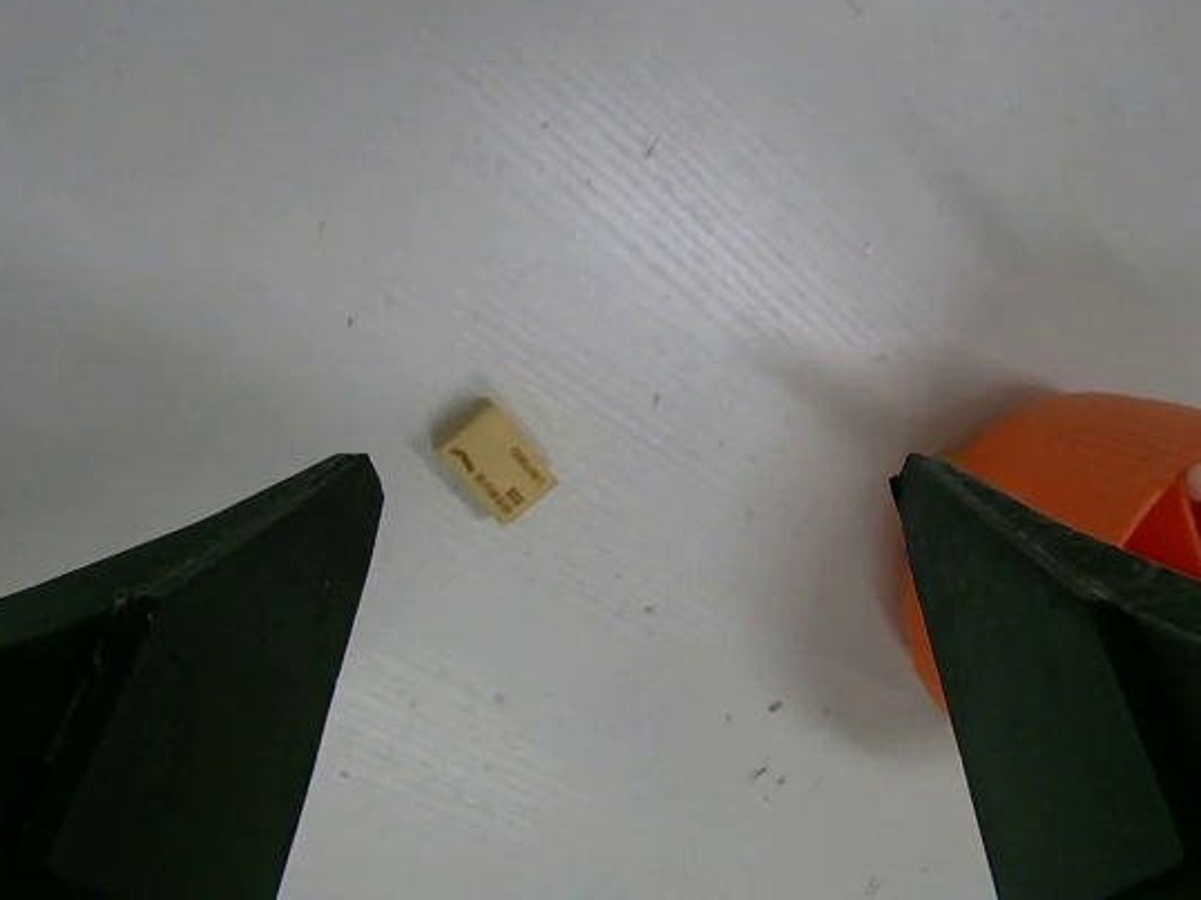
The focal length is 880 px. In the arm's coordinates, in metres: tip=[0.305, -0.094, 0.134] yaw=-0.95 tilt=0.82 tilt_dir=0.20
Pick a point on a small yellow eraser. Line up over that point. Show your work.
Small yellow eraser: at (489, 452)
Where the gripper would land: (485, 373)
Error right in the image ≈ -0.001 m
Error up in the image ≈ -0.022 m
Image right, in the arm's axes = (cos(yaw), sin(yaw)) = (cos(-0.95), sin(-0.95)) = (0.582, -0.813)
Image up, in the arm's axes = (-sin(yaw), cos(yaw)) = (0.813, 0.582)
Move = error right × image right + error up × image up = -0.001 × (0.582, -0.813) + (-0.022) × (0.813, 0.582) = (-0.018, -0.012) m
Goal = tip + move = (0.305, -0.094) + (-0.018, -0.012) = (0.287, -0.106) m
Length of the move = √((-0.018)² + (-0.012)²) = 0.022 m
Already lined up (within 0.02 m)? 0.022 ≥ 0.02, so no
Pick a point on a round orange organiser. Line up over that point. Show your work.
Round orange organiser: at (1099, 463)
Where the gripper would land: (485, 373)
Error right in the image ≈ 0.174 m
Error up in the image ≈ -0.031 m
Image right, in the arm's axes = (cos(yaw), sin(yaw)) = (cos(-0.95), sin(-0.95)) = (0.582, -0.813)
Image up, in the arm's axes = (-sin(yaw), cos(yaw)) = (0.813, 0.582)
Move = error right × image right + error up × image up = 0.174 × (0.582, -0.813) + (-0.031) × (0.813, 0.582) = (0.076, -0.160) m
Goal = tip + move = (0.305, -0.094) + (0.076, -0.160) = (0.381, -0.254) m
Length of the move = √(0.076² + (-0.160)²) = 0.177 m
Already lined up (within 0.02 m)? 0.177 ≥ 0.02, so no
